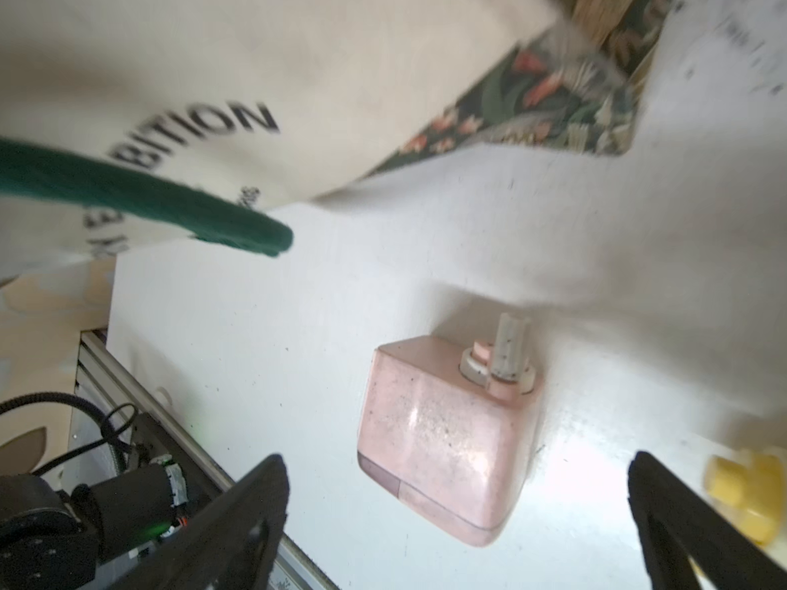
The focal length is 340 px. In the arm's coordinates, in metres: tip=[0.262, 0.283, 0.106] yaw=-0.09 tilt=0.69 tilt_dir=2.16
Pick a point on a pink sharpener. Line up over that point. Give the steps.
Pink sharpener: at (448, 424)
Where the gripper would land: (494, 432)
Error right in the picture ~ -0.019 m
Error up in the picture ~ 0.000 m
Picture right, in the arm's axes = (cos(yaw), sin(yaw)) = (cos(-0.09), sin(-0.09)) = (0.996, -0.090)
Picture up, in the arm's axes = (-sin(yaw), cos(yaw)) = (0.090, 0.996)
Move = error right * picture right + error up * picture up = -0.019 * (0.996, -0.090) + 0.000 * (0.090, 0.996) = (-0.019, 0.002) m
Target = tip + move = (0.262, 0.283) + (-0.019, 0.002) = (0.243, 0.285) m
Length of the move = sqrt((-0.019)**2 + 0.002**2) = 0.019 m
Lined up before the move (within 0.02 m)? 0.019 < 0.02, so yes
